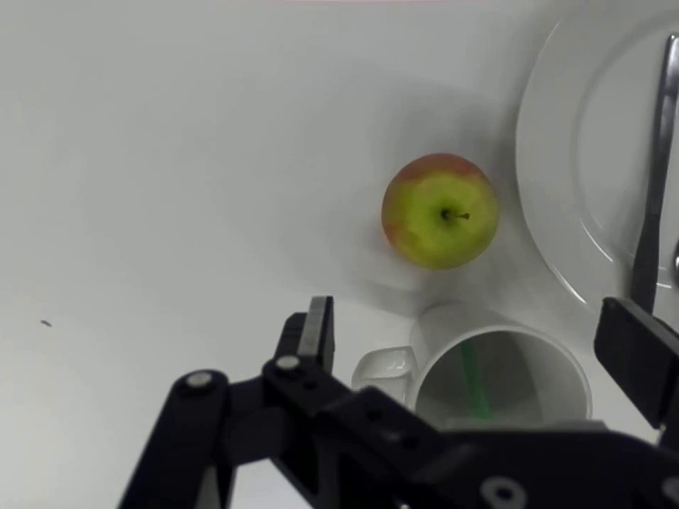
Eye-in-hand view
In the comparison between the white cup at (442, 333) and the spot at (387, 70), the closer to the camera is the white cup at (442, 333).
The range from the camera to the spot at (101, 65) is 33 cm.
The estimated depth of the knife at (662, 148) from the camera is 32 cm.
